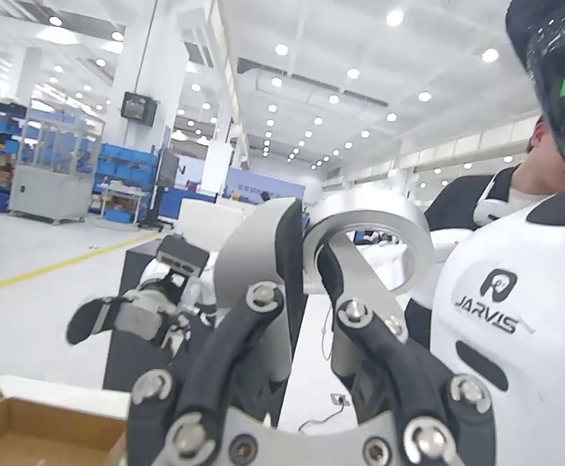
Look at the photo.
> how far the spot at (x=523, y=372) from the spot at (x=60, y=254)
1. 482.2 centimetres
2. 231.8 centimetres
1.
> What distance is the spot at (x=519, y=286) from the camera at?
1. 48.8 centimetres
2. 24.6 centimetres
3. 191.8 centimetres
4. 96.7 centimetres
2.
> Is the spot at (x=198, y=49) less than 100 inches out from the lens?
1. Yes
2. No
2.
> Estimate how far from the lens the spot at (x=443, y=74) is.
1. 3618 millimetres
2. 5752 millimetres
2.
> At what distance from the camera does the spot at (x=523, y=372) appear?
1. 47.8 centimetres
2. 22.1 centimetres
2.
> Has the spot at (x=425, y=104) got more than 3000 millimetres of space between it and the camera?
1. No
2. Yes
2.
